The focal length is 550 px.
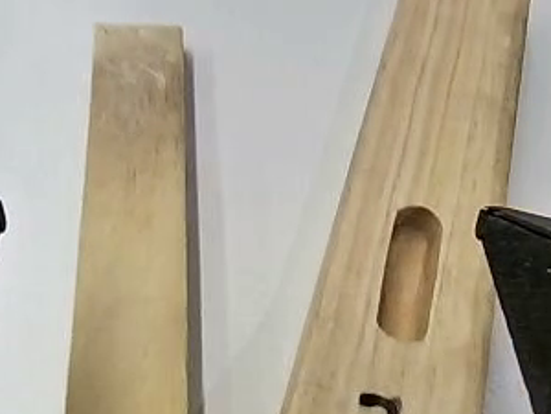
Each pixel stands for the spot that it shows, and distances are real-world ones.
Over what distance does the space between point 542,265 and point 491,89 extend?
0.276ft

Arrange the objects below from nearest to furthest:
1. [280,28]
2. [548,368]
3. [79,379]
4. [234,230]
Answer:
[548,368] → [79,379] → [234,230] → [280,28]

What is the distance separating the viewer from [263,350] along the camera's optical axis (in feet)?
0.45

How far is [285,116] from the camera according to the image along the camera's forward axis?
0.546 feet

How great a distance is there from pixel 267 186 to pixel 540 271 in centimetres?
8.6

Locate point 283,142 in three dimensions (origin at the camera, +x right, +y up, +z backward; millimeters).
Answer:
(2, 19, -163)

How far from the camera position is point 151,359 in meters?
0.12

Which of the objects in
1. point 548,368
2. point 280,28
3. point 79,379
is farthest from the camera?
point 280,28

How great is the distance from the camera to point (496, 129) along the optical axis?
14.8 centimetres

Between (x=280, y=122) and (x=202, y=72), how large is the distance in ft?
0.10

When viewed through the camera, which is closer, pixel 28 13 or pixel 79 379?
pixel 79 379

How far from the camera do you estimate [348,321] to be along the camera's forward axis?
122 mm

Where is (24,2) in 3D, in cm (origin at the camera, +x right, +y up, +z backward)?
(-8.2, 6.6, -17.5)

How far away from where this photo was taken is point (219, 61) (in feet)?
0.57

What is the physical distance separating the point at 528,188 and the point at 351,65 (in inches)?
2.54

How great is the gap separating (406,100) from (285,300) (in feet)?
0.20

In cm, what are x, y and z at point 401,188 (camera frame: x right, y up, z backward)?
(3.1, 0.5, -13.8)

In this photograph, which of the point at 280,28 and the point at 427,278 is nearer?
the point at 427,278

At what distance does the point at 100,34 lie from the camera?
0.527 ft

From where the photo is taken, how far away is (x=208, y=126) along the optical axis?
162 mm

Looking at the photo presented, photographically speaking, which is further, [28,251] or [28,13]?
[28,13]

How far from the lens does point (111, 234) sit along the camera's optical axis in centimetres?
13.4
